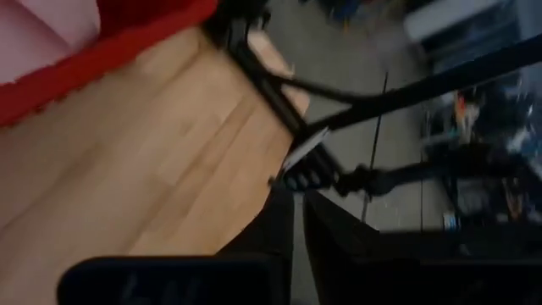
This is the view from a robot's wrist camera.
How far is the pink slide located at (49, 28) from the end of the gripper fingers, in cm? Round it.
43 centimeters
